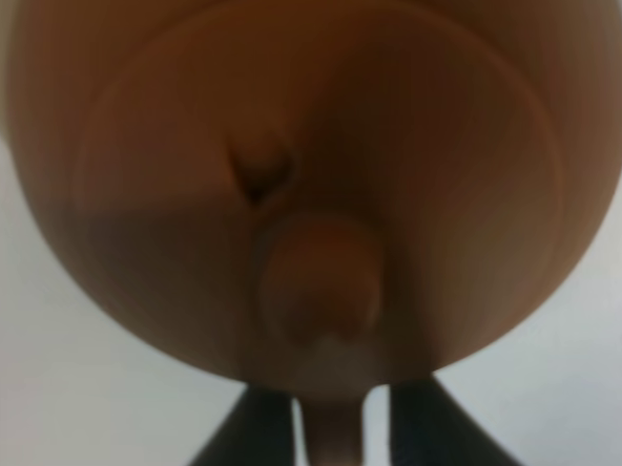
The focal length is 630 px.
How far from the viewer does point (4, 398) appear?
7.33 inches

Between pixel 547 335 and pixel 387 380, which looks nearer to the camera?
pixel 387 380

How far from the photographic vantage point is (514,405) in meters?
0.197

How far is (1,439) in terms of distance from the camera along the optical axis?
0.197m

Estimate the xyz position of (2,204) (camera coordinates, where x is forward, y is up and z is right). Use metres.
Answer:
(0.147, 0.007, -0.071)

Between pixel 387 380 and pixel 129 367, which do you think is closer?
pixel 387 380

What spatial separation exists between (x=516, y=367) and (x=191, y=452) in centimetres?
10.5

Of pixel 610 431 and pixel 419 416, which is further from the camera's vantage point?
pixel 610 431

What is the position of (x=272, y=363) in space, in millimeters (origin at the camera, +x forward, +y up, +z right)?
(92, -19, -6)

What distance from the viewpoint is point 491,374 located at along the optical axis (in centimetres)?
18.9

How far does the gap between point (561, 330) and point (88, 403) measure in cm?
13.8

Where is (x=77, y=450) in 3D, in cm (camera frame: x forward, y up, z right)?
(20.2, -6.9, -7.4)

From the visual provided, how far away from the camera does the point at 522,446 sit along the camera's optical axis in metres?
0.210

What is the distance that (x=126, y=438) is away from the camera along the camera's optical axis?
0.199 meters

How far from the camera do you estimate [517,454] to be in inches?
8.36

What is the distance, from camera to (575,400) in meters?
0.197

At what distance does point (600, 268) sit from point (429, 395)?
0.088 metres

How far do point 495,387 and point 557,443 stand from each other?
0.123 ft

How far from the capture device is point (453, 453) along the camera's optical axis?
8.3 centimetres

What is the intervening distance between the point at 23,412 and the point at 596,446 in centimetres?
18.1
